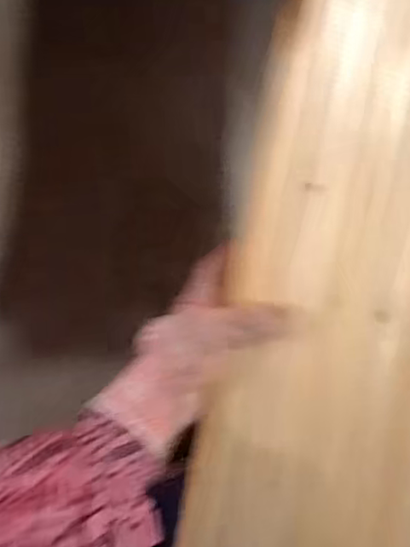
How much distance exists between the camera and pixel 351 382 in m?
0.450

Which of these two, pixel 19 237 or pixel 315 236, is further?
pixel 19 237

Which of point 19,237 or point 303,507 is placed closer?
point 303,507

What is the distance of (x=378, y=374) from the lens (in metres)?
0.447

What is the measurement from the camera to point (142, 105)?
1.203 metres

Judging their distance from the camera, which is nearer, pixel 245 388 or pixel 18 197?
pixel 245 388

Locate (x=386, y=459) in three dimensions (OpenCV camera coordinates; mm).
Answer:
(132, 133, 450)

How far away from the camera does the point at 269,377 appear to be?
0.453 m

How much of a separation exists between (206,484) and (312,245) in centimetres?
18.4

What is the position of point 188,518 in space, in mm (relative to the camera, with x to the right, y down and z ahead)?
(-8, 171, 469)

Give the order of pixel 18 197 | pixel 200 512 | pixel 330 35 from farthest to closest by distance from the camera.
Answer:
pixel 18 197 → pixel 200 512 → pixel 330 35

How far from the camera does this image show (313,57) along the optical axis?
425mm

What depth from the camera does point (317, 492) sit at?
18.04 inches

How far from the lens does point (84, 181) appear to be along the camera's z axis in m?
1.206

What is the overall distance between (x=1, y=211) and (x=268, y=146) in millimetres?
881

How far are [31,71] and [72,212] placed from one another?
0.873 feet

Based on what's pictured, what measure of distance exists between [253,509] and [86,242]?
2.729ft

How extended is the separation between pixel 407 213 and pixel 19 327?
93.0 cm

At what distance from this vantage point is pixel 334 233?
1.437 feet

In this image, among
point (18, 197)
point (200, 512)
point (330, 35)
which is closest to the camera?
point (330, 35)

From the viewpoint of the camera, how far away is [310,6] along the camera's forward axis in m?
0.423

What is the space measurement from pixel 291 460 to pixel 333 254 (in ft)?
0.492

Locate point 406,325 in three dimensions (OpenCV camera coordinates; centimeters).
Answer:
(14.6, 3.7, 43.9)
